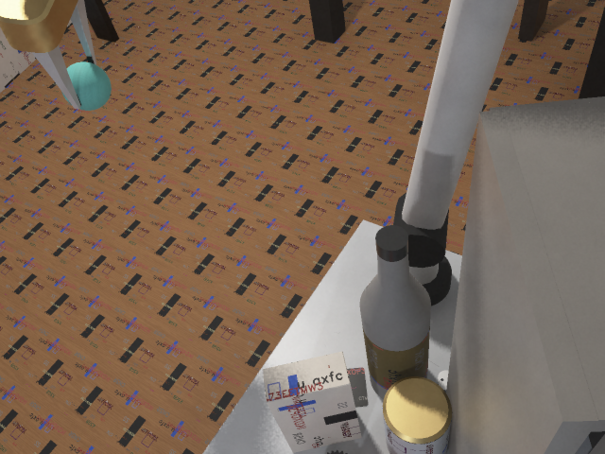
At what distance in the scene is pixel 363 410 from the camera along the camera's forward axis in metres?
0.701

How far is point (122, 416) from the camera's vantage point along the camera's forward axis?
4.915 feet

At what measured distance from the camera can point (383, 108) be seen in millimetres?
2169

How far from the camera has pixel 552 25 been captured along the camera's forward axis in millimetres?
2350

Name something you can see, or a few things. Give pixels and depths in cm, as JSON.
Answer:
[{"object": "ball", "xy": [90, 85], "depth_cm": 62.4}, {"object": "can", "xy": [417, 417], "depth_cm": 57.5}, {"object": "bottle", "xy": [394, 315], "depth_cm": 54.6}, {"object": "box", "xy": [312, 402], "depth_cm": 57.2}]

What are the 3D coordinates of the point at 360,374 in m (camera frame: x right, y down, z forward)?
(0.079, 0.200, 0.731)

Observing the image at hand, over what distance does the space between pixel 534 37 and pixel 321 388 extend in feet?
7.343

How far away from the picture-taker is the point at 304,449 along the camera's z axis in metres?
0.677

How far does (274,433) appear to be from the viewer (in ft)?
2.293

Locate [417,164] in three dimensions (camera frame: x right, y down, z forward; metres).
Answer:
(0.130, -0.071, 0.607)

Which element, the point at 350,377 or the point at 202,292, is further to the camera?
the point at 202,292

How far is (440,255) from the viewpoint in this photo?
0.686m

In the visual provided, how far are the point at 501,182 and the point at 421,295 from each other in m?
0.287

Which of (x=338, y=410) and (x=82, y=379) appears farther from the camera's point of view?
(x=82, y=379)

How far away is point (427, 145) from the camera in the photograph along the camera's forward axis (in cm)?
57.2

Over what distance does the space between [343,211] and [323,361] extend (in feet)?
4.264

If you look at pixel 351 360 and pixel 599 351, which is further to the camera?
pixel 351 360

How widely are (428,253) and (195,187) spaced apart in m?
1.483
